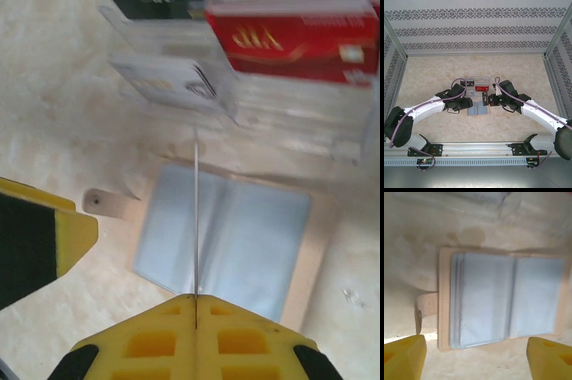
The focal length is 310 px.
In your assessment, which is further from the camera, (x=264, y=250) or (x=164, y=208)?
(x=164, y=208)

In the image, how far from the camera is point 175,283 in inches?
9.38

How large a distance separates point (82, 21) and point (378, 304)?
0.404 meters

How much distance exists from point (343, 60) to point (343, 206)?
86mm

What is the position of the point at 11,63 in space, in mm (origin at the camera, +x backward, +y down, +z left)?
(-444, -180, 253)

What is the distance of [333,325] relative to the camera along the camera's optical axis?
0.187 m

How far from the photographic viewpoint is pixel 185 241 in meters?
0.240

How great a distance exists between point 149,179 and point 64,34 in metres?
0.243

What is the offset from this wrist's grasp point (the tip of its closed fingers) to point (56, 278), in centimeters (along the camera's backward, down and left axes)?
(-6.5, 0.8, 7.0)

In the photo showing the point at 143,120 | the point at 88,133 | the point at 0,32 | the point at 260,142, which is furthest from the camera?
the point at 0,32

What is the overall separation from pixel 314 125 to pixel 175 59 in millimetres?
104

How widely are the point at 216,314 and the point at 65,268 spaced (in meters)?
0.110

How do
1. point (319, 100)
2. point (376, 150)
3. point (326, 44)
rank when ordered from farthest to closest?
point (319, 100) > point (376, 150) > point (326, 44)

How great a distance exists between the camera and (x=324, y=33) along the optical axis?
0.496 ft

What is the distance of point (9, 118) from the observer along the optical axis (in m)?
0.424

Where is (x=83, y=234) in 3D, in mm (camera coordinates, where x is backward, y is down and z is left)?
(-174, 25, 59)

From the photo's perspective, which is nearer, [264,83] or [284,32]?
[284,32]

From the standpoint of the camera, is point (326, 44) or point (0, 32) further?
point (0, 32)

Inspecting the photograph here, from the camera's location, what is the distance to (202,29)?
213 millimetres

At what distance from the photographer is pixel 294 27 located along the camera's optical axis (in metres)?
0.156

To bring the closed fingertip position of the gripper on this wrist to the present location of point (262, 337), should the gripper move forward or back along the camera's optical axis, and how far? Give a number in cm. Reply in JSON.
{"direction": "back", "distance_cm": 2.5}

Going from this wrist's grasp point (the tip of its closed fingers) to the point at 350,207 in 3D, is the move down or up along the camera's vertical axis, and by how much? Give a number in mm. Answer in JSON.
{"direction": "up", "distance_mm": 25}

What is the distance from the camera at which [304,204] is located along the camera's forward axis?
0.202 metres

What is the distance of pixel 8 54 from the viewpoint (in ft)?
1.485

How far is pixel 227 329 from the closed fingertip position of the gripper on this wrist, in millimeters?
24

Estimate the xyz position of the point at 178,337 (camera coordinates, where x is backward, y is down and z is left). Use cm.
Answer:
(-6.7, 3.2, 0.3)

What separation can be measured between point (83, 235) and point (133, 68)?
135mm
